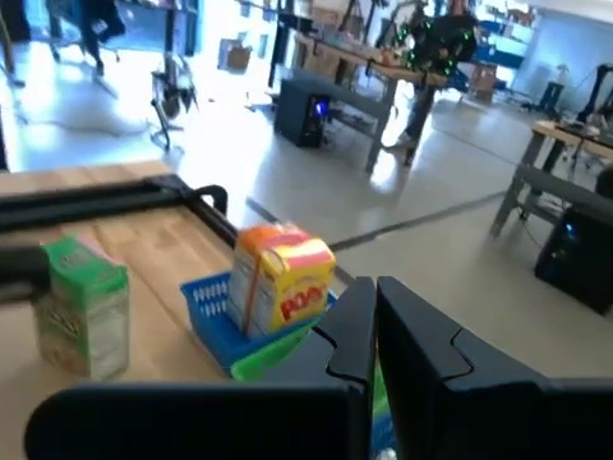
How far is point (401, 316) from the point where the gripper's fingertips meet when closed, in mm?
28

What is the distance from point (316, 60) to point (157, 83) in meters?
1.371

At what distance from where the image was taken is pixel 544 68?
4.350 meters

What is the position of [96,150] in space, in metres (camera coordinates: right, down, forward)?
(-1.329, -0.509, 2.764)

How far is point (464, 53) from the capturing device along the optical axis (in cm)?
318.3

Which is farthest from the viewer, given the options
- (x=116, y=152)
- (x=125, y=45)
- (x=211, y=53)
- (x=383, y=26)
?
(x=211, y=53)

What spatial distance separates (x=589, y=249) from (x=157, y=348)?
2577 mm

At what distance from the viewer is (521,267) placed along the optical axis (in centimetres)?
255.8

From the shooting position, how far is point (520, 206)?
2.855 m

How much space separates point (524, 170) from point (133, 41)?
3957 millimetres

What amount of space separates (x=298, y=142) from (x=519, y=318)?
226.5 centimetres

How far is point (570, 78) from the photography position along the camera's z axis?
13.762 ft

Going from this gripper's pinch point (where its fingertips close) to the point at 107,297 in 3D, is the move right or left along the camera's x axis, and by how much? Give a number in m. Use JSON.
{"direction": "left", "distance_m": 0.185}

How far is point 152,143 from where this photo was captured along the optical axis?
3.030 metres

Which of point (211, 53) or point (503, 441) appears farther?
point (211, 53)

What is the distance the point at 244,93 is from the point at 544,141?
300.5 cm

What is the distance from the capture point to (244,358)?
0.404 m

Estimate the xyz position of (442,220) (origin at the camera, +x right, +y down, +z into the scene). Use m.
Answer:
(0.987, -0.069, 2.932)

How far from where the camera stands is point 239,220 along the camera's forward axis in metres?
2.373

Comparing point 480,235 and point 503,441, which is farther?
point 480,235

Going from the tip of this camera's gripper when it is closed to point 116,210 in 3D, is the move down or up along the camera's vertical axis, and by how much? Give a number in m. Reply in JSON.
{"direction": "up", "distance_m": 0.048}

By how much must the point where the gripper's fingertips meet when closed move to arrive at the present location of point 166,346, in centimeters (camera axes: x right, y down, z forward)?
(-16.9, 10.7, 35.2)

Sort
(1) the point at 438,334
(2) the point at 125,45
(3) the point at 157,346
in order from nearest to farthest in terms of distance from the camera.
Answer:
1. (1) the point at 438,334
2. (3) the point at 157,346
3. (2) the point at 125,45

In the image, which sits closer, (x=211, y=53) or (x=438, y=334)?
(x=438, y=334)

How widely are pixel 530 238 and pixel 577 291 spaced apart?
688 mm

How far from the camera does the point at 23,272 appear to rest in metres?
0.286

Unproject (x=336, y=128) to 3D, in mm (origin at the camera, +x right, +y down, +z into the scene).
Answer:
(287, -942, 3850)
